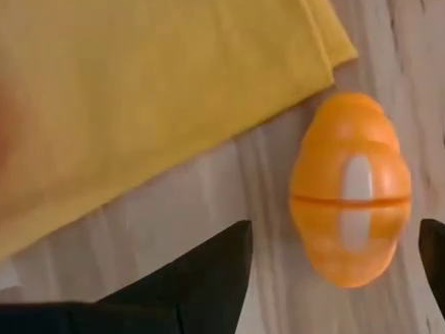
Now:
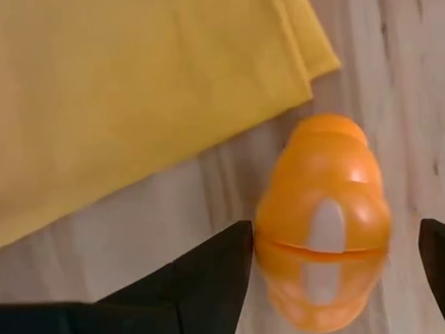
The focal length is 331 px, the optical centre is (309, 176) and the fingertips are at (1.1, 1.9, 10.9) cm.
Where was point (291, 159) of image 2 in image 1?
[320, 126]
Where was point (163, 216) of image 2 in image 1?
[204, 198]
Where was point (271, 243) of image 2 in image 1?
[305, 201]
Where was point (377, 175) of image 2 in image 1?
[396, 141]
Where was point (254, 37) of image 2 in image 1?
[283, 29]
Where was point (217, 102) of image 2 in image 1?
[253, 89]
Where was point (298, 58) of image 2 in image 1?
[321, 46]
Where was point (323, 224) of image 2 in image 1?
[353, 176]
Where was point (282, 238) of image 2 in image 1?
[316, 194]
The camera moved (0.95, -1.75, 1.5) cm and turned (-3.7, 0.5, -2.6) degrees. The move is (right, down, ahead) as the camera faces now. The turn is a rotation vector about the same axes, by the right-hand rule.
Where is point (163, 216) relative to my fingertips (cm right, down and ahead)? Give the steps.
In image 1: (204, 198)
Lens distortion: small
With the camera's turn undone = (204, 198) rotated by (3.7, -0.5, 2.6) degrees = (201, 172)
Disparity in y = 172 − 216 = -44 px
Pixels from centre = 172 − 176 = -4 px
Depth = (focal length × move down − pixels from centre × move ahead) / disparity = (331 × (-1.75) − (-4) × 1.5) / (-44) = (-579.25 − (-6)) / (-44) = -573.25 / (-44) = 13.0 cm
Right of the camera = (x − centre x) × depth / focal length = (163 − 309) × 13.0 / 331 = -5.7 cm
Down from the camera = (y − centre y) × depth / focal length = (216 − 176) × 13.0 / 331 = 1.6 cm
From the fingertips = (right, down, depth) − fingertips = (-5.7, 1.6, 13.0) − (1.1, 1.9, 10.9) = (-6.8, -0.3, 2.1) cm
If I closed now, would that point be between the fingertips? no
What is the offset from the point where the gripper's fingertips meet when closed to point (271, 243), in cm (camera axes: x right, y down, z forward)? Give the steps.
In image 1: (305, 201)
Lens distortion: small
With the camera's turn undone = (305, 201) rotated by (3.7, -0.5, 2.6) degrees = (301, 179)
Disparity in y = 179 − 243 = -64 px
Pixels from centre = 179 − 176 = 3 px
Depth = (focal length × move down − pixels from centre × move ahead) / disparity = (331 × (-1.75) − 3 × 1.5) / (-64) = (-579.25 − 4.5) / (-64) = -583.75 / (-64) = 9.1 cm
Right of the camera = (x − centre x) × depth / focal length = (271 − 309) × 9.1 / 331 = -1.0 cm
Down from the camera = (y − centre y) × depth / focal length = (243 − 176) × 9.1 / 331 = 1.8 cm
From the fingertips = (right, down, depth) − fingertips = (-1.0, 1.8, 9.1) − (1.1, 1.9, 10.9) = (-2.1, -0.1, -1.8) cm
If I closed now, would that point be between the fingertips? maybe
